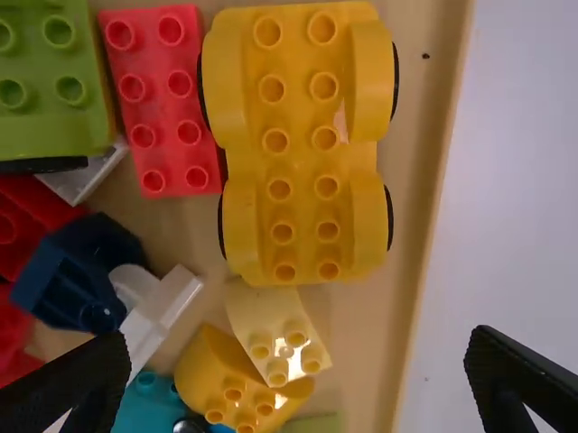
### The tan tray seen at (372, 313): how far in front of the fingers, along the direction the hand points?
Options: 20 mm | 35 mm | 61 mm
61 mm

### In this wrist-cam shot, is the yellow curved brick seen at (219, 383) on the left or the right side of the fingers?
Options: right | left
left

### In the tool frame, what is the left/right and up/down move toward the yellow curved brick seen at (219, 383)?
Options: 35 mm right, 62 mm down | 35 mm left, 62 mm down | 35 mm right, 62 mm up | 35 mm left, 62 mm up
35 mm left, 62 mm down

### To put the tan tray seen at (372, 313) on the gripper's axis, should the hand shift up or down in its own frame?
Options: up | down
down

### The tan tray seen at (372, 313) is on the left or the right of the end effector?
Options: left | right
right

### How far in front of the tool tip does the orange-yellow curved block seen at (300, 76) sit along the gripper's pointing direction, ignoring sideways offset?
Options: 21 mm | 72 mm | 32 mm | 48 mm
48 mm

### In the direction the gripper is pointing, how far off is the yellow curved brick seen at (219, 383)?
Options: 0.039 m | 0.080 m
0.039 m

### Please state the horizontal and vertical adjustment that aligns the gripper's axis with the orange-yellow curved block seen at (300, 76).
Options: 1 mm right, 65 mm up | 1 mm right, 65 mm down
1 mm right, 65 mm up

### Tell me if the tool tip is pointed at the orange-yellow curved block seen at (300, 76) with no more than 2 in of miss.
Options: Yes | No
No

